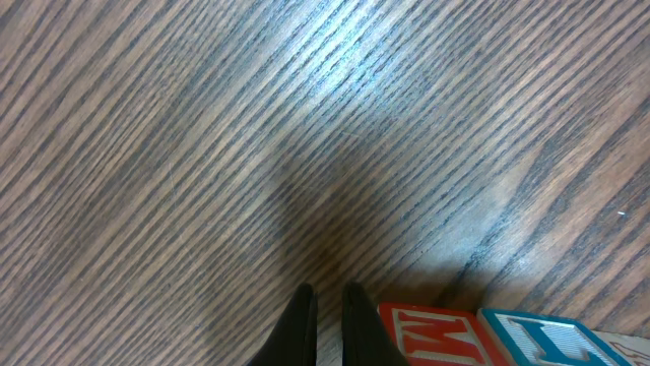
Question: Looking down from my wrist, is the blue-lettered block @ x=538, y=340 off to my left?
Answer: nope

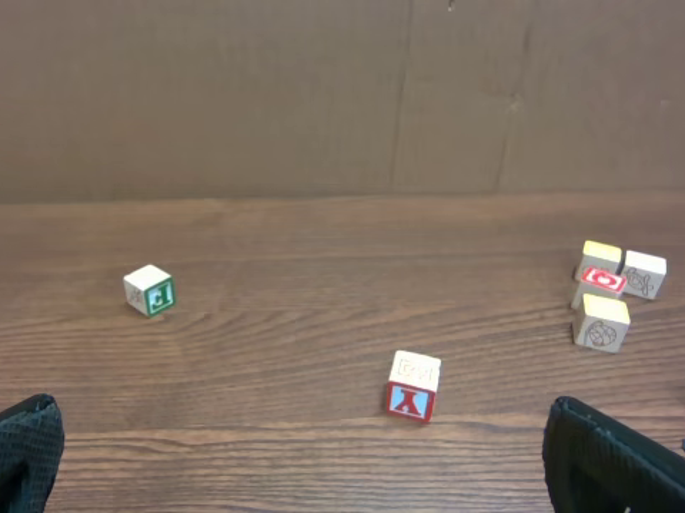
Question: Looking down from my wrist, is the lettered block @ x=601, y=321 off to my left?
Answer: nope

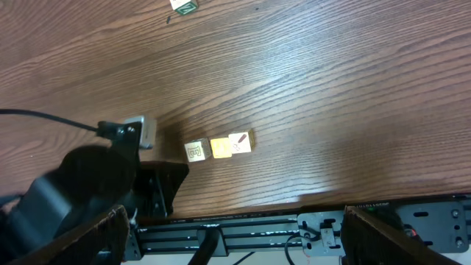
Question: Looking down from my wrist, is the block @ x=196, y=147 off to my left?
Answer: yep

